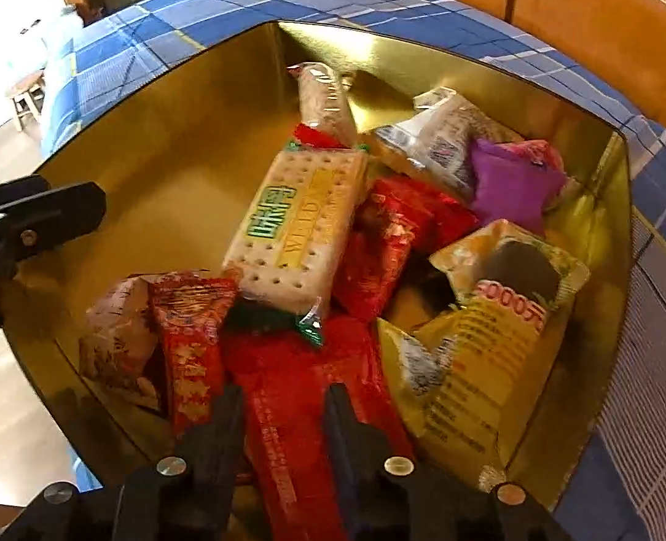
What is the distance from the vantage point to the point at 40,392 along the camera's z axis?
0.09 m

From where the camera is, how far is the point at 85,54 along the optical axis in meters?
0.42

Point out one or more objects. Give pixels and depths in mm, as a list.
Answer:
- gold tin (145, 171): 228 mm
- cracker pack (299, 226): 161 mm
- long red packet (311, 449): 114 mm
- small red candy (191, 338): 130 mm
- purple sweet (508, 177): 168 mm
- yellow packet (483, 344): 115 mm

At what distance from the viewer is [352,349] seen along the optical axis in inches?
5.44

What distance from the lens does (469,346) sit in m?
0.12

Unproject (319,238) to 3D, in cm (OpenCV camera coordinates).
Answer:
(-0.6, -1.3, 15.6)

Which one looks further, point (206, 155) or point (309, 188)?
point (206, 155)

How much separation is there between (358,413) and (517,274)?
3.06 inches

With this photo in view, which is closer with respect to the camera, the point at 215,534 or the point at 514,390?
the point at 215,534

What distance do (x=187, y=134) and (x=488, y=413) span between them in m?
0.25

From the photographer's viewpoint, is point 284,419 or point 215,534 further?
point 284,419

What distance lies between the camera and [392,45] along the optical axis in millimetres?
225

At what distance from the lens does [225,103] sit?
26.4cm

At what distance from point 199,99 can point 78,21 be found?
1965 mm

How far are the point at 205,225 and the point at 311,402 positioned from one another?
12.1cm

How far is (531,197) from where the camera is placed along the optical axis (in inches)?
6.36

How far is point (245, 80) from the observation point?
26.9 cm

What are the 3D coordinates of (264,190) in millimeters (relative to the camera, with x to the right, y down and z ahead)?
(-32, -39, 176)
